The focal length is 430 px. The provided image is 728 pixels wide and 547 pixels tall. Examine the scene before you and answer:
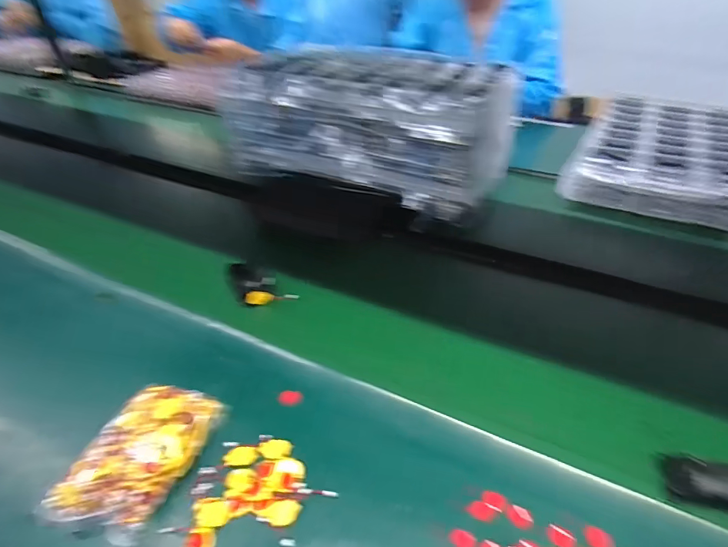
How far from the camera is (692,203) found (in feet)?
2.255

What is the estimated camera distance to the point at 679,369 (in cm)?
64.3

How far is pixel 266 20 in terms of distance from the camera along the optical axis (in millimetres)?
1402

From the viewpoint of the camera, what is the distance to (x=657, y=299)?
25.96 inches

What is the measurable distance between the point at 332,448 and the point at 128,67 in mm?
1528

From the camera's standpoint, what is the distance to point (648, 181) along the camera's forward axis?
71.6 centimetres

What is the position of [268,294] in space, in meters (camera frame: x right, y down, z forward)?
(-0.130, 0.030, 0.601)

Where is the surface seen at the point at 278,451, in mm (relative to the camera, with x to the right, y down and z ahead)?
(-84, 178, 427)

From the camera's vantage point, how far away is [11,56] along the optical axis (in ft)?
4.721

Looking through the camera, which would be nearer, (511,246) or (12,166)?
(511,246)

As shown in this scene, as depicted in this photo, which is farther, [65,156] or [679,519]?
[65,156]

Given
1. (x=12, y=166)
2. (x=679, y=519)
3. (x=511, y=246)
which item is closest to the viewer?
(x=679, y=519)

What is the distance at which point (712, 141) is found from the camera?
811 millimetres

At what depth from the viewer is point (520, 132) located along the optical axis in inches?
47.08

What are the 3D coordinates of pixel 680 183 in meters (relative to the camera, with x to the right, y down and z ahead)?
(0.535, -0.151, 0.702)

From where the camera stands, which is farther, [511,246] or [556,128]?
[556,128]

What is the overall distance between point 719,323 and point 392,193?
0.545m

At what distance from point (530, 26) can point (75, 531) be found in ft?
4.337

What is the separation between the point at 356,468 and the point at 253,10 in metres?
1.447

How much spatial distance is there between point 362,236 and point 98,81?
1192 mm

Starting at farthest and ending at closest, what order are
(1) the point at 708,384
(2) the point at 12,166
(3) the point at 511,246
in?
(2) the point at 12,166 > (3) the point at 511,246 > (1) the point at 708,384

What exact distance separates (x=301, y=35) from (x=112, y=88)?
0.633 meters

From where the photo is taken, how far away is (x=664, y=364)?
0.654m
